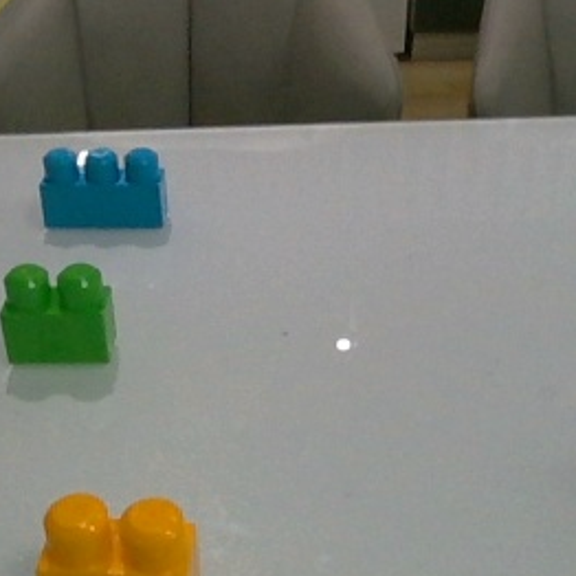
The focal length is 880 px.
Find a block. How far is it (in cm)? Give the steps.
Pixel: (111, 574)
Edge pixels: (41, 559), (196, 571)
Span in the image = sqrt((196 - 41)**2 + (571 - 559)**2) = 155 px
Real span ~ 6.4 cm
Distance = focal length * real span / span in the image = 880 * 6.4 / 155 = 36.3 cm
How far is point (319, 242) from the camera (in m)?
0.68
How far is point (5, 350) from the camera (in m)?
0.54
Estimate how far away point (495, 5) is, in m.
1.02
